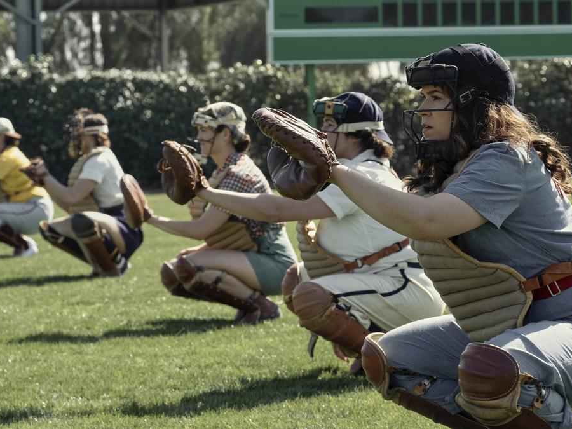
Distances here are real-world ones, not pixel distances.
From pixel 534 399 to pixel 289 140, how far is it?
1201mm

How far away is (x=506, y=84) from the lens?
3730 millimetres

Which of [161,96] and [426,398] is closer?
[426,398]

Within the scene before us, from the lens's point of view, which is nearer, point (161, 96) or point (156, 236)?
point (156, 236)

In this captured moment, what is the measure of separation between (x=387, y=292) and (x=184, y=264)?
2359 millimetres

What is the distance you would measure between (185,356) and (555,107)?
23.1 meters

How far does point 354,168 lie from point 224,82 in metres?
20.6

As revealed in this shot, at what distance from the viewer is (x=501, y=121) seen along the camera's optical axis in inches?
144

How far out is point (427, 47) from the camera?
2559 cm

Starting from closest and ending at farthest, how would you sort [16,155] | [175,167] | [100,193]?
[175,167] < [100,193] < [16,155]

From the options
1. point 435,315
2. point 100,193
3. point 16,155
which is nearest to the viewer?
point 435,315

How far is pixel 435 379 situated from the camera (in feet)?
12.9

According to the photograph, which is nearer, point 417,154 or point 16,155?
point 417,154

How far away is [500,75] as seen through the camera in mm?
3708

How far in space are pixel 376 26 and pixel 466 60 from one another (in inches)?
882

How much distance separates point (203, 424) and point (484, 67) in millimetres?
2312

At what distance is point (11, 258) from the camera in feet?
41.3

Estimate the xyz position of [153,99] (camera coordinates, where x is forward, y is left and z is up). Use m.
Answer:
(25.19, 3.26, 2.83)

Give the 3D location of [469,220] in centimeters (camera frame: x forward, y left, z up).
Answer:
(347, -63, -2)

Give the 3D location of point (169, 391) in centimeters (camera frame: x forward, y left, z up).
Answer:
(573, 65, -99)

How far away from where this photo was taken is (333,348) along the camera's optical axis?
642cm

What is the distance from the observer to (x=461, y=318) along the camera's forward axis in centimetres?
385

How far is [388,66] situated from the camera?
1517 inches
